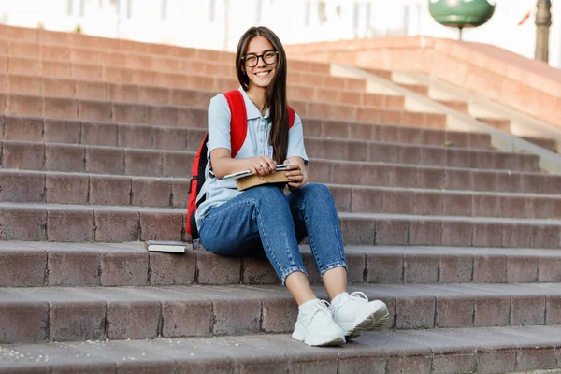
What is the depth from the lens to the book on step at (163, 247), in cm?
475.4
